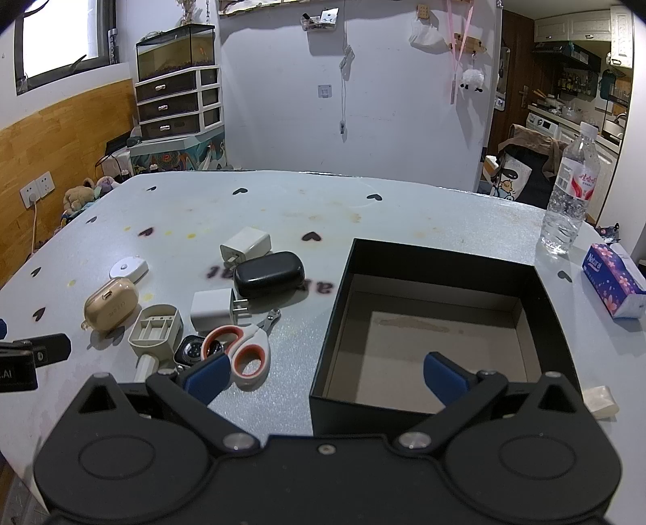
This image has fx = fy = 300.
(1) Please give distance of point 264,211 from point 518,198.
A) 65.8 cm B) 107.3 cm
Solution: B)
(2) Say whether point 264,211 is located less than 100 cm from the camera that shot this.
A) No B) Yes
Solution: B)
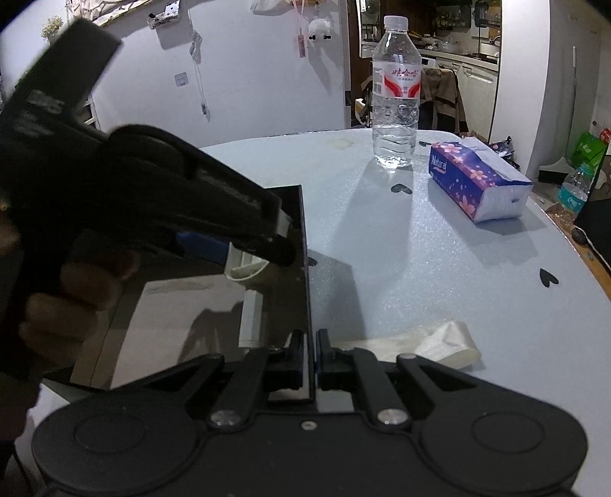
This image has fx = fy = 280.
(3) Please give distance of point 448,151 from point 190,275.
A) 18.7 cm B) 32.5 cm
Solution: B)
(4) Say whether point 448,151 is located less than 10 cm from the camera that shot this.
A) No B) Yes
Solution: A)
